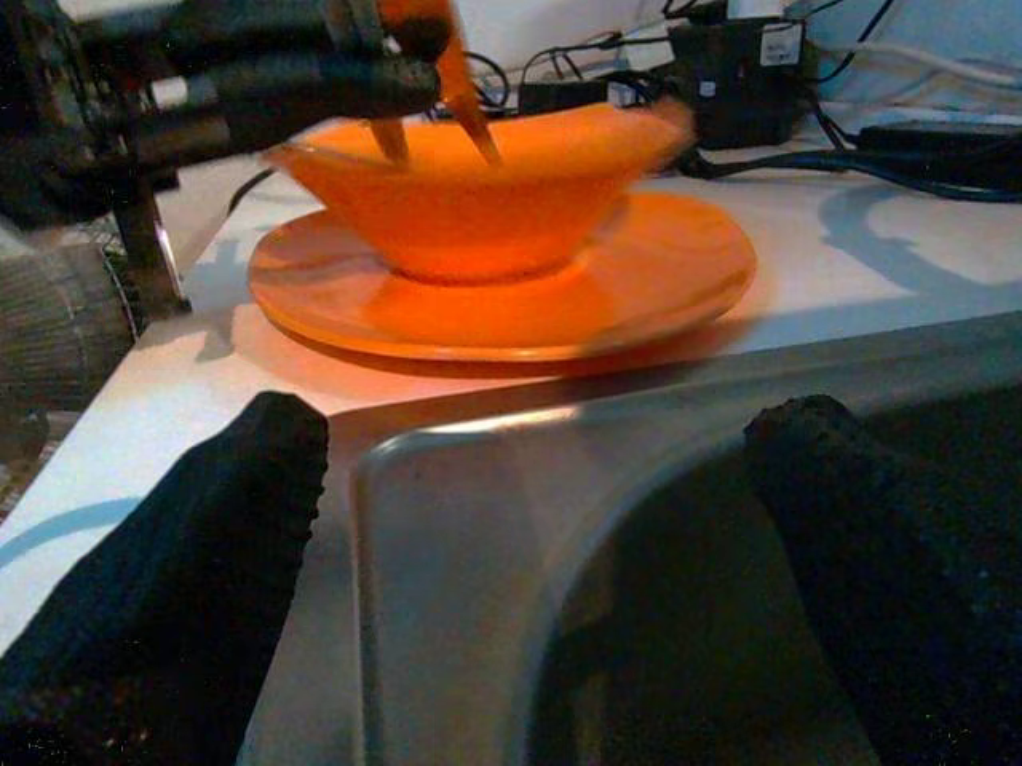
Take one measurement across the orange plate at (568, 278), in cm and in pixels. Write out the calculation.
True size ≈ 19.5 cm
Edge pixels: (253, 297), (754, 267)
Apparent size = √((754 - 253)² + (297 - 267)²) = 502 px
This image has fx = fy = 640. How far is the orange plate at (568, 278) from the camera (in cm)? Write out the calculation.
Distance from the camera = focal length · true size / apparent size = 640 · 19.5 / 502 = 24.9 cm
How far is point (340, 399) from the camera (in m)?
0.20
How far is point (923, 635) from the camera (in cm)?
6.2
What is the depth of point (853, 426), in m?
0.08
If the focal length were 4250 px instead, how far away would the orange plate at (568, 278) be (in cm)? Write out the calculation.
Distance from the camera = focal length · true size / apparent size = 4250 · 19.5 / 502 = 165.1 cm
